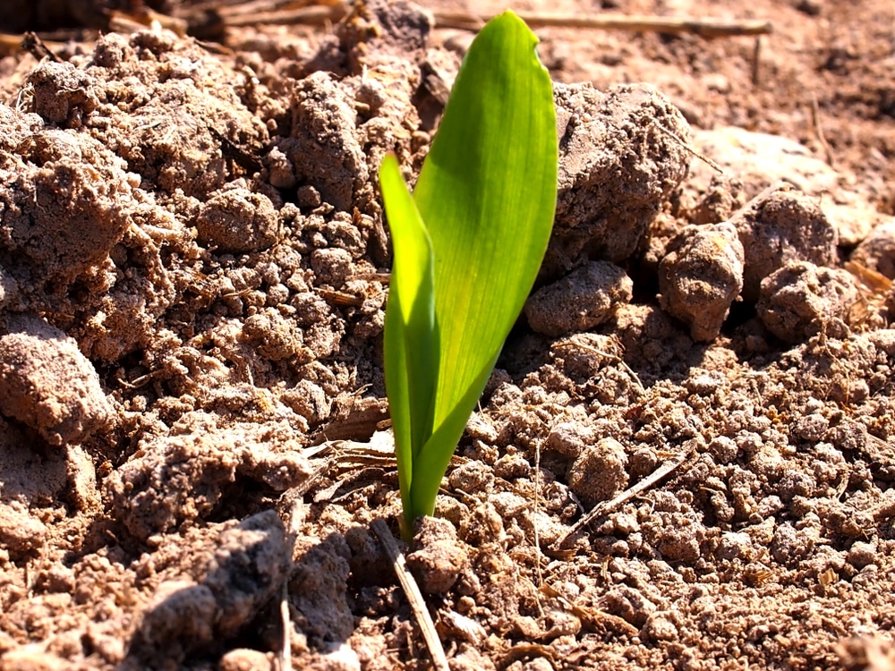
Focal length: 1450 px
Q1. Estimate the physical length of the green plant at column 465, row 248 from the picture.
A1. 5.8 cm.

